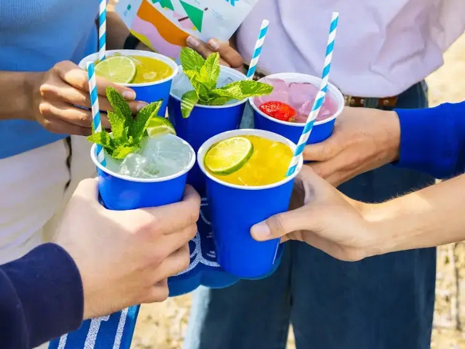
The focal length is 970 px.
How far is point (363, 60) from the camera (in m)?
1.09
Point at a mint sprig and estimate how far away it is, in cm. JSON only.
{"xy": [208, 83], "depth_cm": 90.7}
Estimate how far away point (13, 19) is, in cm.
99.1
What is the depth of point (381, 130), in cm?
97.3
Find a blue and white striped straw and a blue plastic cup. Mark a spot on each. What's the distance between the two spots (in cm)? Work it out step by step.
Blue and white striped straw: pixel (317, 98), depth ≈ 85.6 cm
Blue plastic cup: pixel (244, 213), depth ≈ 84.6 cm
Offset across the image ≈ 12.0 cm
Depth offset = 85.6 - 84.6 = 1.0 cm
Distance = sqrt(offset across the image^2 + depth offset^2) = sqrt(12.0^2 + 1.0^2) = 12.0 cm
